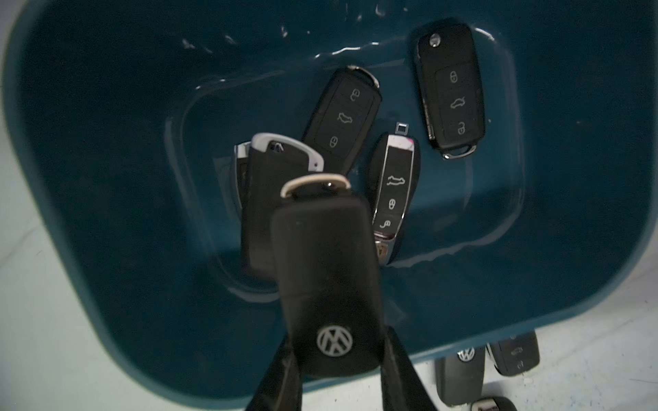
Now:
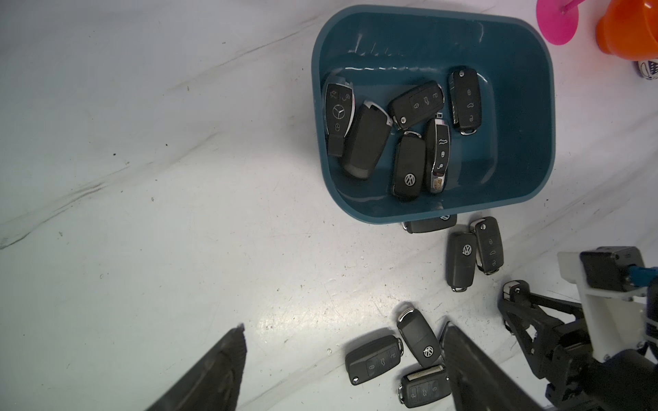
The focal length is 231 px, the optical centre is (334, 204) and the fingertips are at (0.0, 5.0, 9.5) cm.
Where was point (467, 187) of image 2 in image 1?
[454, 252]
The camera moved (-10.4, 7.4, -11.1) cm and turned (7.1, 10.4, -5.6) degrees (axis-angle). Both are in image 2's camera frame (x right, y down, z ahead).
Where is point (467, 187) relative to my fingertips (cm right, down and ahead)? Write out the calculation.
Match in image 1: (454, 252)
Lens distortion: small
Without the rotation = (454, 252) rotated by (-7.1, -10.4, 5.6) degrees = (402, 287)
Disparity in y = 287 - 187 = 100 px
Pixels from centre = 287 - 204 = 83 px
Depth = (focal length * move down - pixels from centre * move ahead) / disparity = (231 * 7.4 - 83 * (-11.1)) / 100 = (1709.4 - (-921.3)) / 100 = 2630.7 / 100 = 26.3 cm
Right of the camera = (x - centre x) * depth / focal length = (467 - 334) * 26.3 / 231 = 15.1 cm
Down from the camera = (y - centre y) * depth / focal length = (187 - 204) * 26.3 / 231 = -1.9 cm
Offset = (right, down, depth) - fingertips = (15.1, -1.9, 26.3) - (0.0, 5.0, 9.5) = (15.1, -6.9, 16.8) cm
Between the fingers? no
